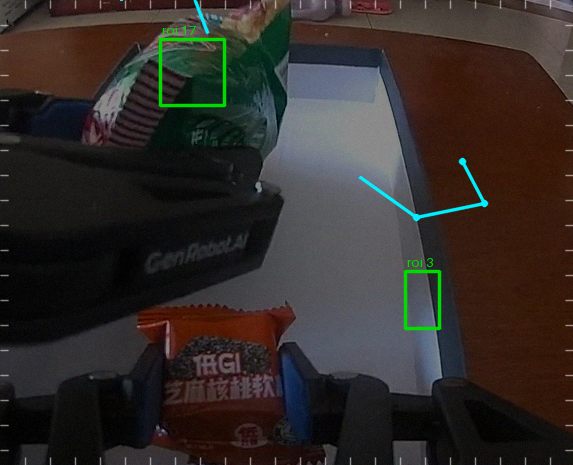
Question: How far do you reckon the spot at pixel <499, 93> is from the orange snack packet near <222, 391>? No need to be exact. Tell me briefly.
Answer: 35 cm or so.

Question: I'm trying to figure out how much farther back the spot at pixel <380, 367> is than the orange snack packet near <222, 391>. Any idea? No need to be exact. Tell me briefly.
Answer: Something like 7 cm.

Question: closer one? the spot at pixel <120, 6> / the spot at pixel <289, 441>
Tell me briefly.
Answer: Looks like the spot at pixel <289, 441>.

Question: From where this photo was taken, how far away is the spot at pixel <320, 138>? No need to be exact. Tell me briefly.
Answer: It's roughly 28 cm from the lens.

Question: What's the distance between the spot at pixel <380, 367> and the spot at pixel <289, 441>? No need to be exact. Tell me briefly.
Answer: They're about 8 cm apart.

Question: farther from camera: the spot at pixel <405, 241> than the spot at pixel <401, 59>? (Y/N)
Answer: N.

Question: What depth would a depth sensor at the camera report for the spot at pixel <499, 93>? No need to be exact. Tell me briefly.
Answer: About 36 cm from the camera.

